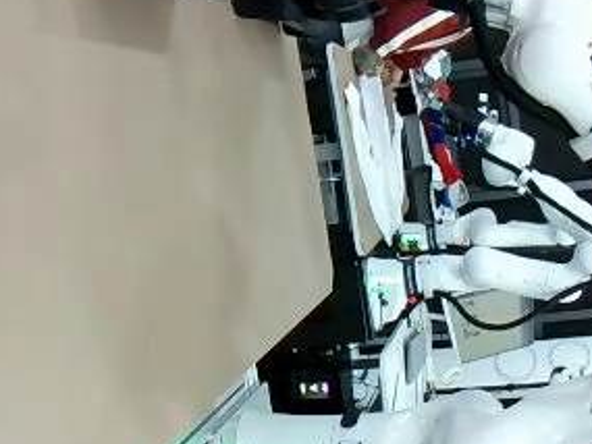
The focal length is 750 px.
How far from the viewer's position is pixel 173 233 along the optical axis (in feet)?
2.184

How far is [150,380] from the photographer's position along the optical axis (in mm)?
581

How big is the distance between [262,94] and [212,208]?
0.274m

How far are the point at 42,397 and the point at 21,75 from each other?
0.209m

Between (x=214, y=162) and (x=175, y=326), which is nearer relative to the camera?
(x=175, y=326)

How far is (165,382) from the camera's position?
60.7 cm

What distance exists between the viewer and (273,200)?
3.173 feet

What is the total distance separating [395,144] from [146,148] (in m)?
2.481

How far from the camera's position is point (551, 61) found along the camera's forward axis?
32.36 inches

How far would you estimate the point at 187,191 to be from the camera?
706 millimetres

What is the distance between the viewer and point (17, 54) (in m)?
0.462

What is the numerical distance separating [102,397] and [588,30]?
70.6 centimetres

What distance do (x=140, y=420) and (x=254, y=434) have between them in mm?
526

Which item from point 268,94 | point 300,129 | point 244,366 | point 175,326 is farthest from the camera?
point 300,129

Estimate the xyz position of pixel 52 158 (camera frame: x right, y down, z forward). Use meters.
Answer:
(-0.164, -0.045, 0.491)

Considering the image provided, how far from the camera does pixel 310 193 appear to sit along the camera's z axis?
1165 millimetres

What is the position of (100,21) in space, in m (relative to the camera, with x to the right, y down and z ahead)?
(-0.154, -0.162, 0.576)

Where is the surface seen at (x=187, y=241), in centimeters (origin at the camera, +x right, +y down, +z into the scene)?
(-9.9, 1.8, 69.0)

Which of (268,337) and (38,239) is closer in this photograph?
(38,239)

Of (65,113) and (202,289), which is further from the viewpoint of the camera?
(202,289)

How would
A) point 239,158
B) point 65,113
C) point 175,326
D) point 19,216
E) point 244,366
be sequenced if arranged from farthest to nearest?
point 239,158 > point 244,366 > point 175,326 > point 65,113 > point 19,216

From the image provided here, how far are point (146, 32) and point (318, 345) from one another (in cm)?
166.2

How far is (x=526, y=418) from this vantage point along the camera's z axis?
36.93 inches
